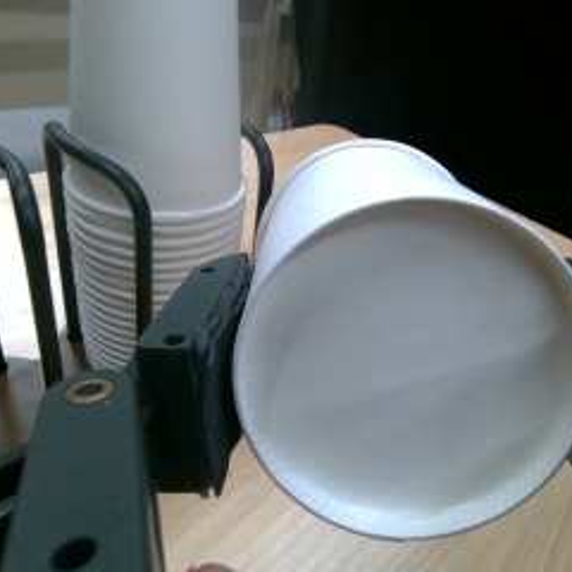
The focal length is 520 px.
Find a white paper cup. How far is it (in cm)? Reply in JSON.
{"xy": [415, 346], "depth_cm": 8.2}
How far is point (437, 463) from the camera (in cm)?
8.5
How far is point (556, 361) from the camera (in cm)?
8.2
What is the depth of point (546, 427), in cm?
8.4
